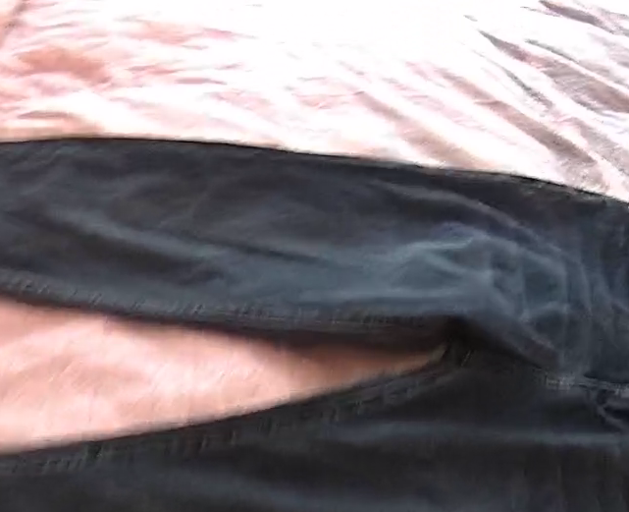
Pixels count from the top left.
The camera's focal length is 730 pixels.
Checking: how far is the spot at pixel [62, 414] from the spot at pixel [477, 42]? Give it in centimeters. Answer in JSON.
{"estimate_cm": 70.2}

Estimate depth: the spot at pixel [138, 371]. Give it in centimeters. Answer in JSON.
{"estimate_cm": 50.7}

Work out which of the spot at pixel [62, 414] and the spot at pixel [477, 42] is closer to the camera. Answer in JSON.
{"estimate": "spot at pixel [62, 414]"}

Depth of the spot at pixel [449, 407] from the viewer? Give it in centimeters. Answer in JSON.
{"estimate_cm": 48.4}

How far from the camera would you say the spot at pixel [381, 248] is? Give it in centimeters. Answer in JSON.
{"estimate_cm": 62.5}

